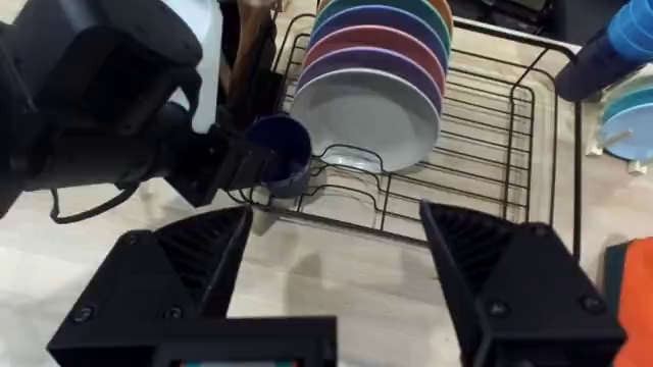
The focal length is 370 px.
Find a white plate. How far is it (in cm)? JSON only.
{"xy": [359, 107], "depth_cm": 43.6}
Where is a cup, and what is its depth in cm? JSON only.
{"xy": [275, 133], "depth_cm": 40.6}
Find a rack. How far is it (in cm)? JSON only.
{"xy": [482, 173], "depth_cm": 53.2}
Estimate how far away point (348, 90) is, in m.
0.42
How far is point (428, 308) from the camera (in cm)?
47.3
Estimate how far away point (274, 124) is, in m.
0.40
